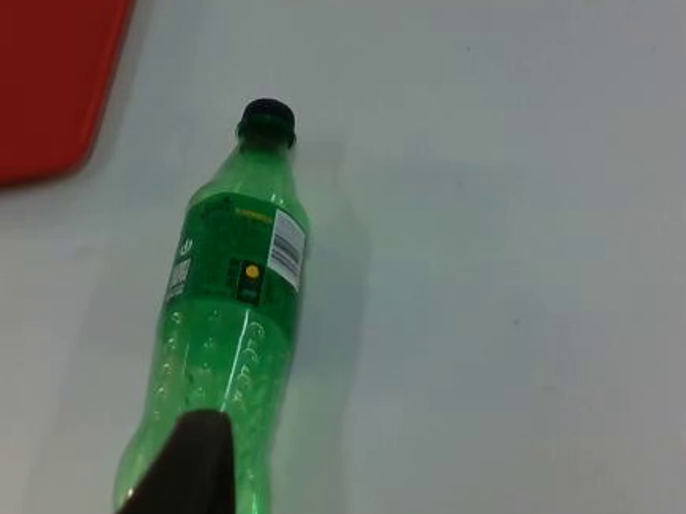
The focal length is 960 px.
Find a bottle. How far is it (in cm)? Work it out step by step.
Position in the image: (231, 306)
Endpoints: (163, 306), (294, 341)
Span in pixels = √((294 − 163)² + (341 − 306)²) = 136 px
Physical span ≈ 5.9 cm
Depth = focal length × physical span / span in pixels = 960 × 5.9 / 136 = 41.6 cm
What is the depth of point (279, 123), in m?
0.497
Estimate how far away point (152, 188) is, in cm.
53.1
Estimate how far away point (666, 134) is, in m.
0.531
